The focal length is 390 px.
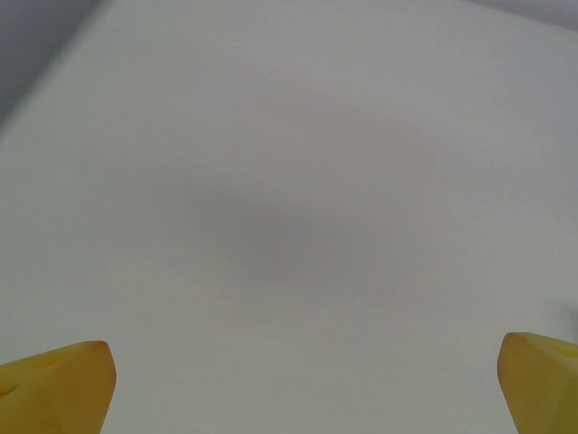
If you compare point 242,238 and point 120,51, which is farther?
point 120,51

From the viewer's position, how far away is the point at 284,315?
0.870 ft

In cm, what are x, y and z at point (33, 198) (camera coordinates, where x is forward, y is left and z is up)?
(27.8, 18.5, 1.4)

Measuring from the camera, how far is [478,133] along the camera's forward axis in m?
0.363

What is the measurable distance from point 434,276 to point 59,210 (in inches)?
11.01

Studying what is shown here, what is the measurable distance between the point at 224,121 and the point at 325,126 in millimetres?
88

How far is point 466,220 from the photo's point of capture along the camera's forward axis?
0.319m

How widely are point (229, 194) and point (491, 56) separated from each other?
32.8 centimetres

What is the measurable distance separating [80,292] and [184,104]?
0.565 ft

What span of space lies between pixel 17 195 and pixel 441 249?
12.56 inches

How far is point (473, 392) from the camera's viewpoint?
0.850 ft

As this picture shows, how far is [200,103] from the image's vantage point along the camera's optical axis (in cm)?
33.5

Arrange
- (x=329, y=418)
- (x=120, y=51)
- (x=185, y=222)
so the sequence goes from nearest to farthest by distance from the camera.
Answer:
(x=329, y=418)
(x=185, y=222)
(x=120, y=51)

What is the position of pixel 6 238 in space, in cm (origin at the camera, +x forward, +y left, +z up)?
(26.2, 19.3, -1.5)

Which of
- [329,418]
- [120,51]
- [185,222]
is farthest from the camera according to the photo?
[120,51]

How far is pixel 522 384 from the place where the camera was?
0.274 ft

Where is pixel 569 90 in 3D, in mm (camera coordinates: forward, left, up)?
(408, -300, 135)

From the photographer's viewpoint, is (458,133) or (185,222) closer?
(185,222)

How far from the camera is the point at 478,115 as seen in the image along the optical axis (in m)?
0.374

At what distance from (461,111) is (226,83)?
22.6 centimetres

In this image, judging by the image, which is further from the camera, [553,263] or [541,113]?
[541,113]

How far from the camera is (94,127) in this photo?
31.1 cm

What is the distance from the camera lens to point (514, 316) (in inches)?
11.31
